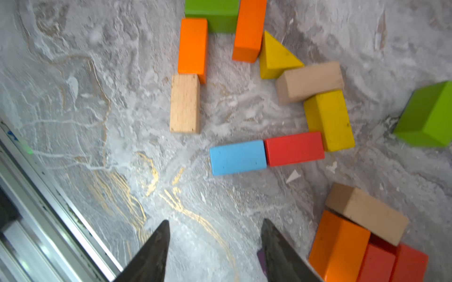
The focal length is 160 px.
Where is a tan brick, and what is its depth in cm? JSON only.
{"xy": [184, 103], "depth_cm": 17.0}
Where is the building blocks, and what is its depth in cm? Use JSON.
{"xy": [294, 148], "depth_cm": 16.5}
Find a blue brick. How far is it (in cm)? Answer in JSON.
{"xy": [238, 157], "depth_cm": 16.5}
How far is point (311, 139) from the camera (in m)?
0.166
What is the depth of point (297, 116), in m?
0.196
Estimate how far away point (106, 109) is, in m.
0.200
